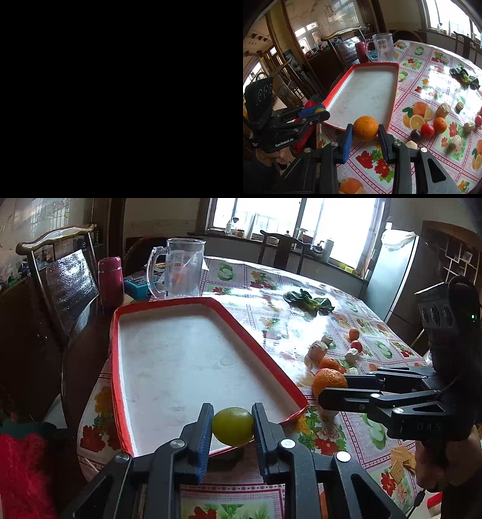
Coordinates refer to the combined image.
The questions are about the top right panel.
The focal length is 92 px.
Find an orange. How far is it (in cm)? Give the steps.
Pixel: (366, 128)
Edge pixels: (366, 115), (366, 141)
Size in pixels = 141 - 115 = 26 px
Physical size ≈ 3.3 cm
Distance = focal length * physical size / size in pixels = 92 * 3.3 / 26 = 11.7 cm
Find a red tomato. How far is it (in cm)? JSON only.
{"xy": [427, 129], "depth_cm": 14.4}
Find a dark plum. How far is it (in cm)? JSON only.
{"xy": [415, 134], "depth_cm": 15.0}
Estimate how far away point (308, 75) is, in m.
1.030
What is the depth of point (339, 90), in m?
0.328
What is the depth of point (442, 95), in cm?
20.8
